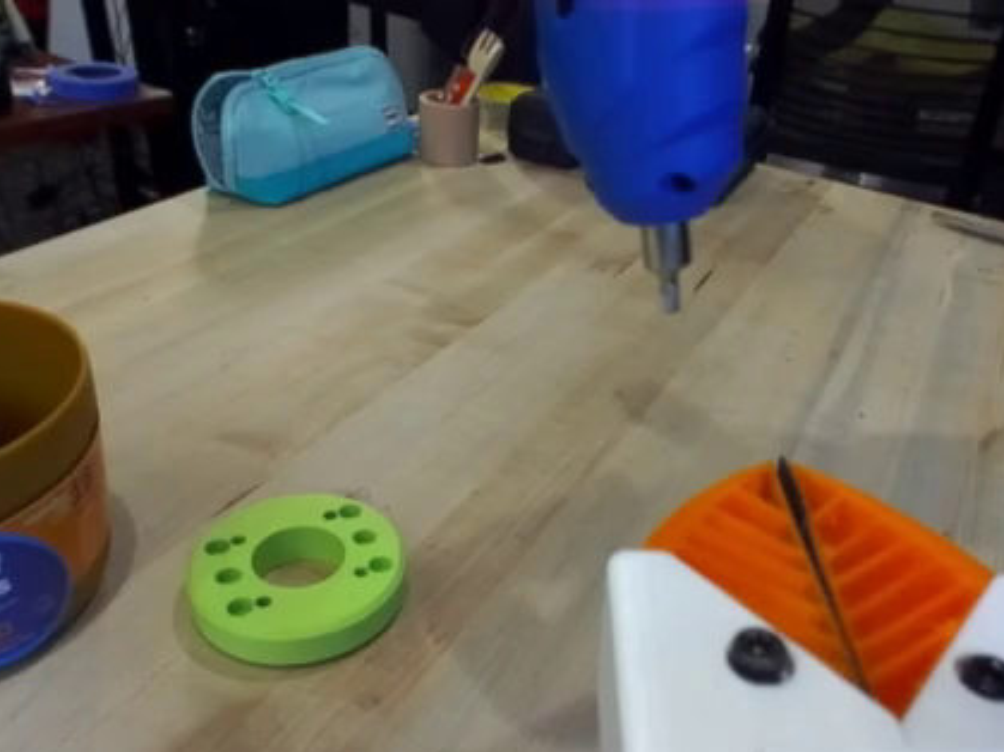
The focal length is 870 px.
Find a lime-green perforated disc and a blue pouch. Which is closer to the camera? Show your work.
Lime-green perforated disc: at (295, 575), depth ≈ 37.2 cm
Blue pouch: at (298, 120), depth ≈ 71.6 cm
Depths: 37.2 < 71.6
Answer: lime-green perforated disc
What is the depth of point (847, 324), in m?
0.62
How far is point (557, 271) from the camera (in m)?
0.64
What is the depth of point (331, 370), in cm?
51.1
